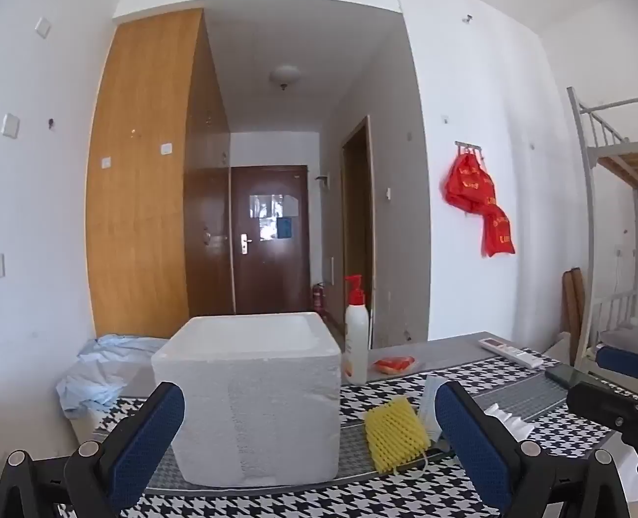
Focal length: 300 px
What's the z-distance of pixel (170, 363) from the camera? 9.2 in
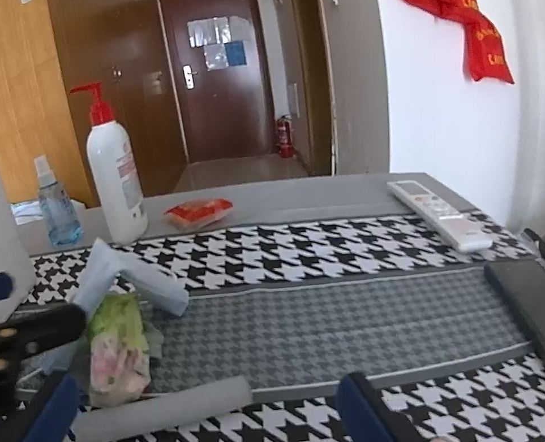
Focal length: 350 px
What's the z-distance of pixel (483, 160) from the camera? 52.6 in
